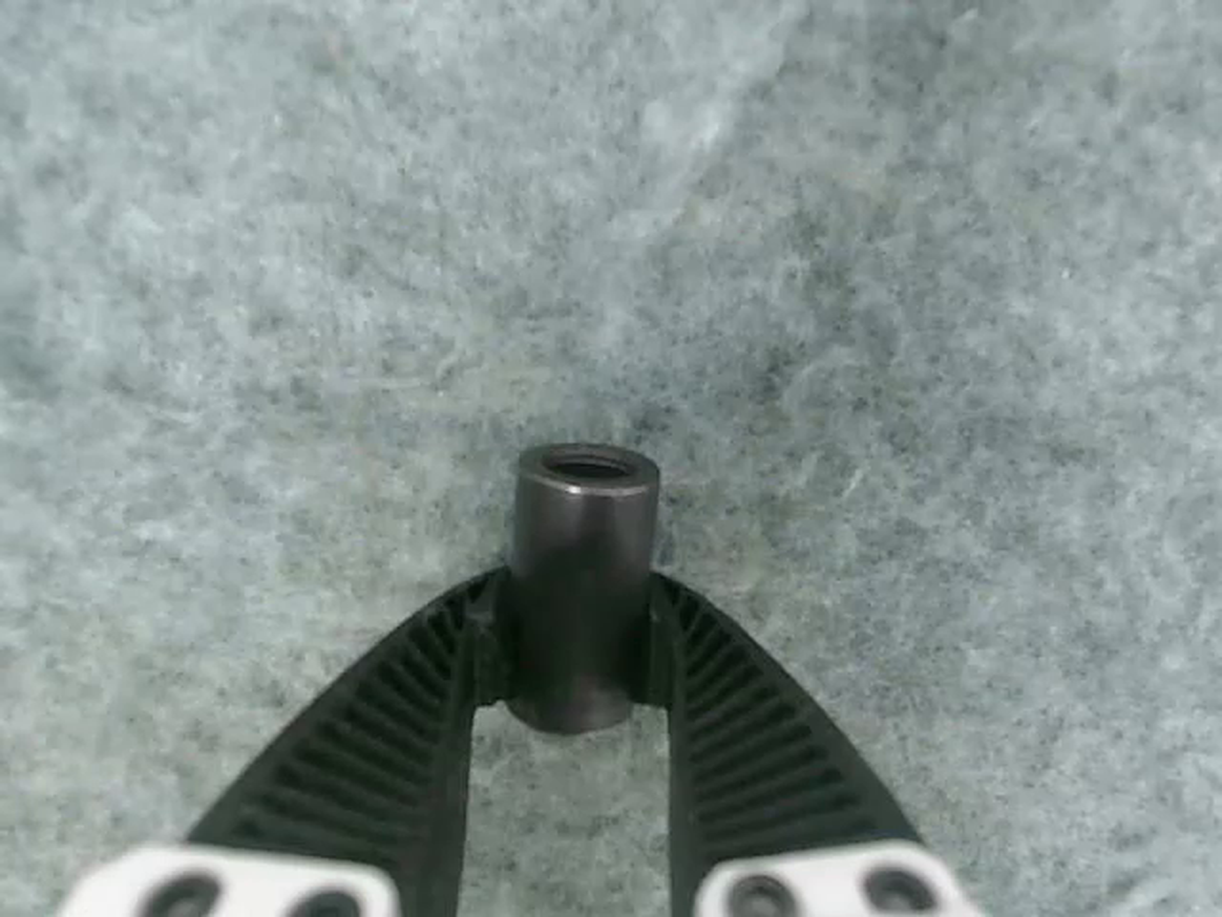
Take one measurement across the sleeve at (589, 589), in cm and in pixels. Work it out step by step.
True span ≈ 1.9 cm
Edge pixels: (508, 583), (647, 594)
Span in the image = √((647 - 508)² + (594 - 583)²) = 139 px
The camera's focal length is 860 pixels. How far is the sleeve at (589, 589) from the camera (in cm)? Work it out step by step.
Depth = focal length · true span / span in the image = 860 · 1.9 / 139 = 11.8 cm
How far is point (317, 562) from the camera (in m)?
0.13
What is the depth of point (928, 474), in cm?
13.9
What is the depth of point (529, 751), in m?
0.14
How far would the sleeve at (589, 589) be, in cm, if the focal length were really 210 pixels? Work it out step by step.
Depth = focal length · true span / span in the image = 210 · 1.9 / 139 = 2.9 cm
